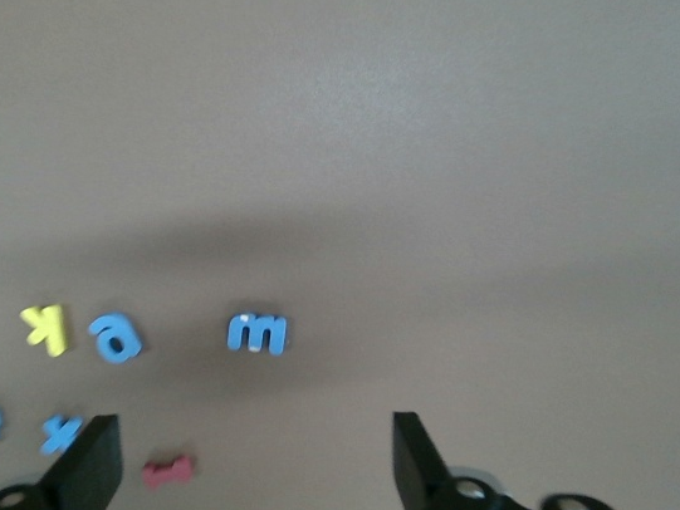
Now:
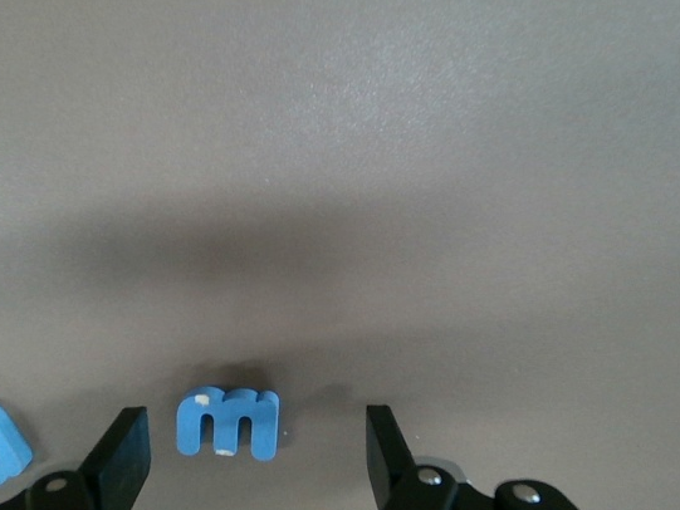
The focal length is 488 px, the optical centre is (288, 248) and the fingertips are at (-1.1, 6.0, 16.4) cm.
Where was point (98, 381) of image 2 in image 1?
[183, 306]
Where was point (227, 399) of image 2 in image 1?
[258, 318]
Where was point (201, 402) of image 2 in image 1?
[244, 319]
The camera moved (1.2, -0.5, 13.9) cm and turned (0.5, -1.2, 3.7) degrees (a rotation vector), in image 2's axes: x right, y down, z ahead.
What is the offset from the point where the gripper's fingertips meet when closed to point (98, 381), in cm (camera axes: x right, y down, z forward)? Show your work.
Match in image 1: (183, 306)
Lens distortion: small
Corrected for the turn = (183, 306) rotated by (-0.5, 1.2, -3.7) degrees = (198, 316)
Shift in x = 198 - 98 = 100 px
Pixels from centre = 198 - 288 = -90 px
Depth = (focal length * move right - pixels from centre * move ahead) / shift = (488 * 1.2 - (-90) * 13.9) / 100 = (585.6 - (-1251)) / 100 = 1836.6 / 100 = 18.4 cm
Right of the camera = (x - centre x) * depth / focal length = (98 - 288) * 18.4 / 488 = -7.2 cm
Down from the camera = (y - centre y) * depth / focal length = (381 - 248) * 18.4 / 488 = 5.0 cm
Offset = (right, down, depth) - fingertips = (-7.2, 5.0, 18.4) - (-1.1, 6.0, 16.4) = (-6.1, -1.0, 2.0) cm
Is that point where the fingertips would close? no
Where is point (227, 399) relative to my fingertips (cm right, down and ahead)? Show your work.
Match in image 1: (258, 318)
Lens distortion: small
Corrected for the turn = (258, 318) rotated by (-0.5, 1.2, -3.7) degrees = (273, 324)
Shift in y = 324 - 399 = -75 px
Pixels from centre = 324 - 248 = 76 px
Depth = (focal length * move down - pixels from centre * move ahead) / shift = (488 * (-0.5) - 76 * 13.9) / (-75) = (-244 - 1056.4) / (-75) = -1300.4 / (-75) = 17.3 cm
Right of the camera = (x - centre x) * depth / focal length = (227 - 288) * 17.3 / 488 = -2.2 cm
Down from the camera = (y - centre y) * depth / focal length = (399 - 248) * 17.3 / 488 = 5.4 cm
Offset = (right, down, depth) - fingertips = (-2.2, 5.4, 17.3) - (-1.1, 6.0, 16.4) = (-1.1, -0.6, 0.9) cm
Is that point where the fingertips would close? maybe
